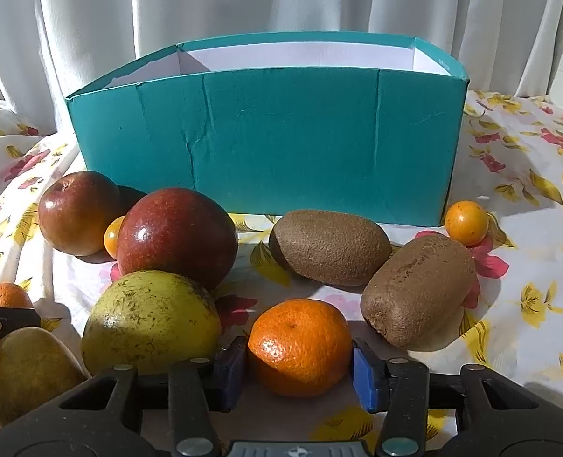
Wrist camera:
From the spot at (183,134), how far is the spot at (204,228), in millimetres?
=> 87 millimetres
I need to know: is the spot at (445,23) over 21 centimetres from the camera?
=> yep
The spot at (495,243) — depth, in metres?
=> 0.212 metres
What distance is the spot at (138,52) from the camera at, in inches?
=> 17.0 inches
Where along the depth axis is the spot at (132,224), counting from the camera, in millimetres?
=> 166 millimetres
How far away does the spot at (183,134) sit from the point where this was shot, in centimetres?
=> 21.7 centimetres
